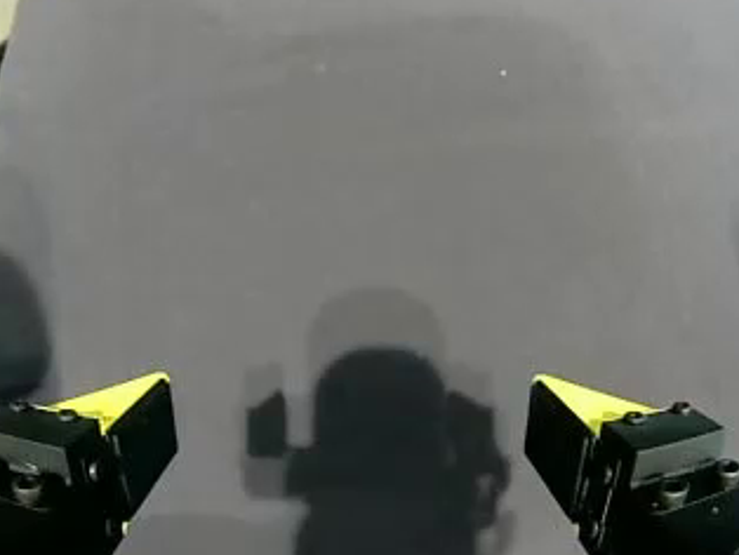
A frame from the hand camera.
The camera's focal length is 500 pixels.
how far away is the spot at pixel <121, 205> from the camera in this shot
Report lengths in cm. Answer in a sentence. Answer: In this image, the depth of the spot at pixel <121, 205> is roughly 26.9 cm.
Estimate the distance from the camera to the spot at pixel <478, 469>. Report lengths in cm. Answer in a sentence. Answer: The image puts the spot at pixel <478, 469> at a depth of 24.7 cm.
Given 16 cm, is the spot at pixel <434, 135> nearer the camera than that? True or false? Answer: false
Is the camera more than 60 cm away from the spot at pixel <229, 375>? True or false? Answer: false
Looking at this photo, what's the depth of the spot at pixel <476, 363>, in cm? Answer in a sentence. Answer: In this image, the depth of the spot at pixel <476, 363> is roughly 25.4 cm.
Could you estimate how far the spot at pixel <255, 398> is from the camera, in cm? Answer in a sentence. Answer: The spot at pixel <255, 398> has a depth from the camera of 25.4 cm.
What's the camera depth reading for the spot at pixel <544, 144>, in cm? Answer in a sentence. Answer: From the viewpoint of this photo, the spot at pixel <544, 144> is 26.6 cm away.
